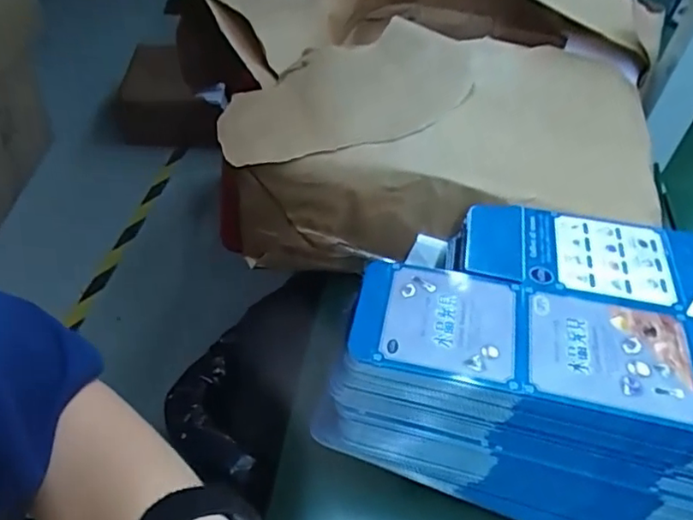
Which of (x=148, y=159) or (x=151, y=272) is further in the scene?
(x=148, y=159)

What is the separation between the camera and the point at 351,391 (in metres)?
0.35

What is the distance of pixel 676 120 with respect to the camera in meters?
0.63

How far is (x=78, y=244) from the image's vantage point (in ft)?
4.78

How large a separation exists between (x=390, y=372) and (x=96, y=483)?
0.17 metres

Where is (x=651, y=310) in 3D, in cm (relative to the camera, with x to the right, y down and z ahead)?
(17.5, 3.0, 37.9)

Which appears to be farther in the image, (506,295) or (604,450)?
(506,295)

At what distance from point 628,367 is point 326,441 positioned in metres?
0.19

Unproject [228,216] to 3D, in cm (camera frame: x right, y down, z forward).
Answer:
(-29.0, -10.6, 142.6)

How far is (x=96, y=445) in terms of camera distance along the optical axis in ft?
1.00

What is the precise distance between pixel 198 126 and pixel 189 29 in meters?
1.00

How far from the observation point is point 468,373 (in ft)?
1.12

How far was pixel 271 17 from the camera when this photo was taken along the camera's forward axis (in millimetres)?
762

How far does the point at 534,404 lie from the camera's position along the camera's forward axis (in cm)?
33.7

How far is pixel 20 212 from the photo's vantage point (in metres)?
1.42

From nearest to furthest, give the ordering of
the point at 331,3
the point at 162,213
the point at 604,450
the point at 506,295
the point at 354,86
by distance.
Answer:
the point at 604,450, the point at 506,295, the point at 354,86, the point at 331,3, the point at 162,213

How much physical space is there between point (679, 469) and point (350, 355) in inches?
7.16

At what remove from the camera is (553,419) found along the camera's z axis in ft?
1.11

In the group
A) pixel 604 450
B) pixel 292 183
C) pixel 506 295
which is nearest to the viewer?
pixel 604 450

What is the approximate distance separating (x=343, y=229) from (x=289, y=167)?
0.218ft

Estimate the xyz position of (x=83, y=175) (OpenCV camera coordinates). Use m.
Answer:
(-0.637, -0.206, 1.385)

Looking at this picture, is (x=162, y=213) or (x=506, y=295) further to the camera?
(x=162, y=213)

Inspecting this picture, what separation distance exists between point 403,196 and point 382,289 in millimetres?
110
